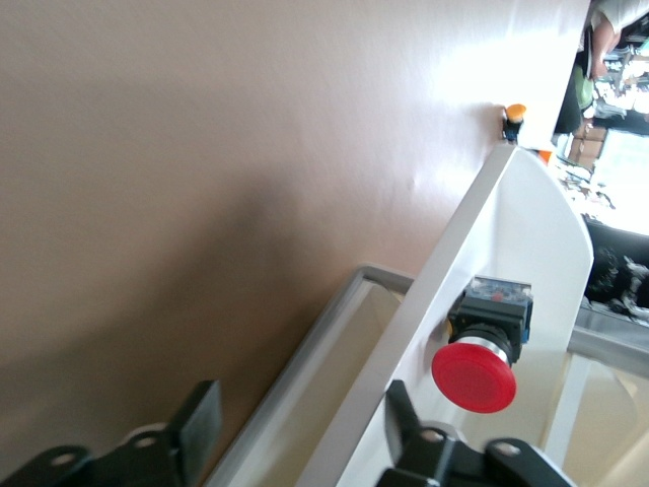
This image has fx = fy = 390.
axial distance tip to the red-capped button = 0.8 inches
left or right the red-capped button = right
